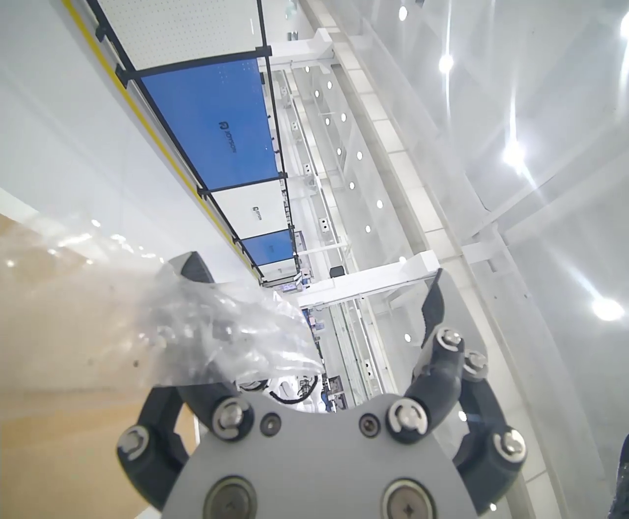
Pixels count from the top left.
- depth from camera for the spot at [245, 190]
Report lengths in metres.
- It's roughly 3.326 metres from the lens.
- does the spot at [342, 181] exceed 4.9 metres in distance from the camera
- Yep
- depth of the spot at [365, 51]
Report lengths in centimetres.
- Estimated at 920.4 centimetres.
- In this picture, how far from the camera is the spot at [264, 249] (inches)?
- The depth is 207.0 inches.
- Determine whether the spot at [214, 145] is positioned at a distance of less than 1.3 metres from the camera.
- Nope
